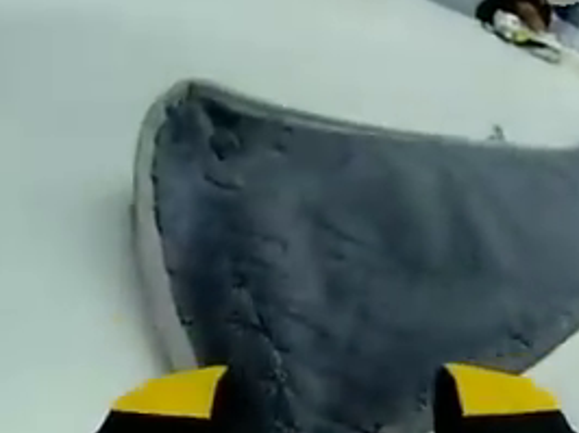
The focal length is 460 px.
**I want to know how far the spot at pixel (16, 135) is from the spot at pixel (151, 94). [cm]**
9.6 cm

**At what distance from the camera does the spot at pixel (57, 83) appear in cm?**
24.2 cm

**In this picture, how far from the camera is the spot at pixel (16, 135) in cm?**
19.5 cm

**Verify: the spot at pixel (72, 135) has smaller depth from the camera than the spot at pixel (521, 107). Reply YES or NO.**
YES

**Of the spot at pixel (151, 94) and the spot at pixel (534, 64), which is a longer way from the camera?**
the spot at pixel (534, 64)

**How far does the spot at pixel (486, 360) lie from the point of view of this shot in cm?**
18.2 cm

